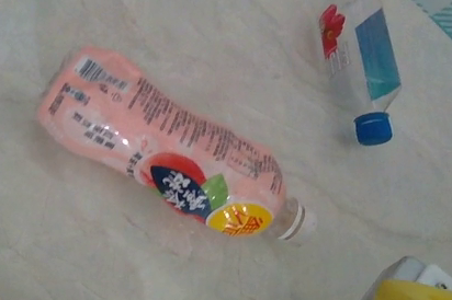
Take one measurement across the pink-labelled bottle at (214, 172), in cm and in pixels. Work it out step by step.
Actual size ≈ 19.9 cm
Edge pixels: (54, 78), (309, 227)
Size in pixels = √((309 - 54)² + (227 - 78)²) = 295 px
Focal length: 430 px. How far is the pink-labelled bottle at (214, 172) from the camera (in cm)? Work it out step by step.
Depth = focal length · actual size / size in pixels = 430 · 19.9 / 295 = 29.0 cm
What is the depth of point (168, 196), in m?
0.282
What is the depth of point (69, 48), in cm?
33.5
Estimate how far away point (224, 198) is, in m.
0.275
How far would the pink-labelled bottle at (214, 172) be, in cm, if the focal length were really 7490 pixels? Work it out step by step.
Depth = focal length · actual size / size in pixels = 7490 · 19.9 / 295 = 505.3 cm
